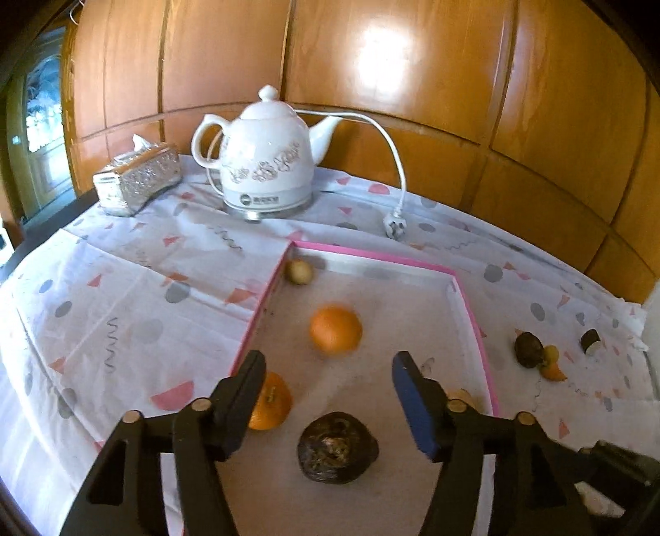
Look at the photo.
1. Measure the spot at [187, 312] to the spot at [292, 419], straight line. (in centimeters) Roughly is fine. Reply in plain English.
Between the spot at [187, 312] and the spot at [292, 419], the distance is 14 centimeters.
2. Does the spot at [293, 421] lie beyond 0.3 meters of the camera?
nope
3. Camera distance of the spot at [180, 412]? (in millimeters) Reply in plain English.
The camera is separated from the spot at [180, 412] by 66 millimeters.
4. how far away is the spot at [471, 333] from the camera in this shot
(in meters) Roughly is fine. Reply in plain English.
Seen from the camera, the spot at [471, 333] lies at a depth of 0.20 meters.
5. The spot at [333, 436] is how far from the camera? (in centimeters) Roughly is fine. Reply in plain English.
The distance between the lens and the spot at [333, 436] is 13 centimeters.
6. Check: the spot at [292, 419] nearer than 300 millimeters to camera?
yep
